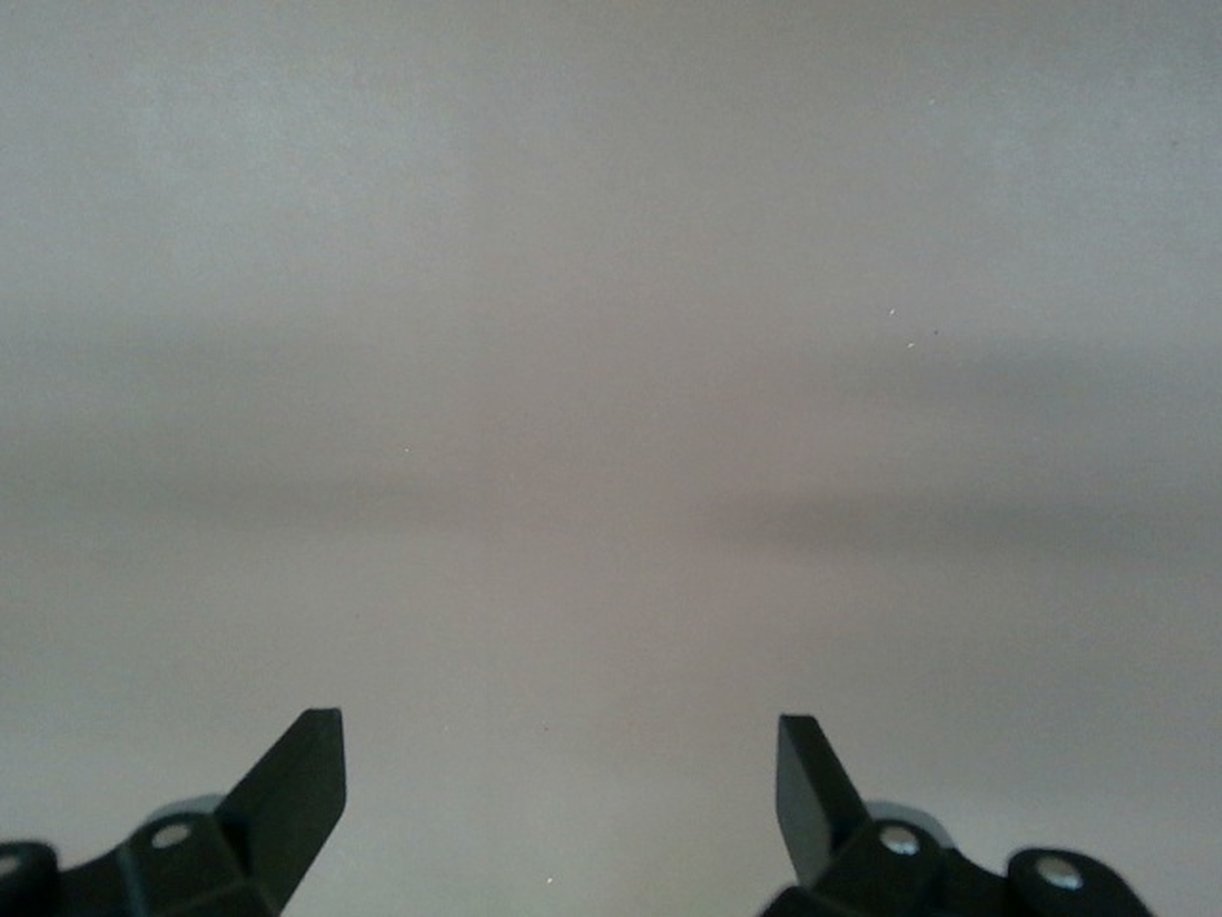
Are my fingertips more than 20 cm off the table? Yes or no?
Yes.
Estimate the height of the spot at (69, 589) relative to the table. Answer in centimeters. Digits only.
0.0
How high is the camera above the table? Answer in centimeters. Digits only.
44.7
